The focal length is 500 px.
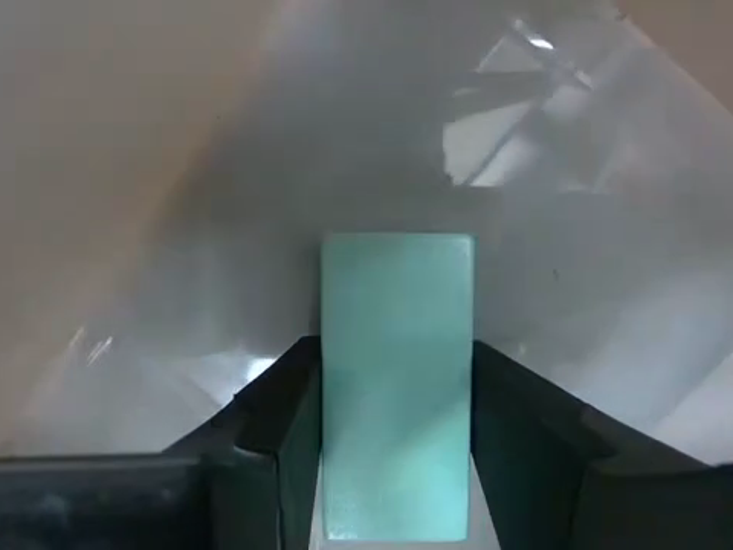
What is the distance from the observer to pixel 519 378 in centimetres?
8.5

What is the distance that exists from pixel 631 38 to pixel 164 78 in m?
0.093

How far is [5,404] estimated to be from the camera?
0.376ft

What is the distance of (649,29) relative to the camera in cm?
9.9

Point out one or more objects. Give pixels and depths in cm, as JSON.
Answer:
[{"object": "cyan block", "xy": [396, 367], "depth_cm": 9.5}]

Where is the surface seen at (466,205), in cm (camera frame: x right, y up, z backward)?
(2.1, 1.5, -10.5)

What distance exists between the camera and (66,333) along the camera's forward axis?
4.31 inches

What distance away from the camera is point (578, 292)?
0.110m

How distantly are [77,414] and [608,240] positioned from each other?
0.420 ft

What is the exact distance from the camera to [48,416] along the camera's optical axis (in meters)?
0.115

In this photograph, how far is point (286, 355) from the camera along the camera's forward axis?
0.096 meters

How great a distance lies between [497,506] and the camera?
8.4 cm

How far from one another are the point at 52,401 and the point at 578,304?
0.124 metres

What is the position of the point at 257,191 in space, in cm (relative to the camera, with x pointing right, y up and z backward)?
(-2.3, 1.7, -10.4)

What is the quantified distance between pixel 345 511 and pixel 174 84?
0.092m
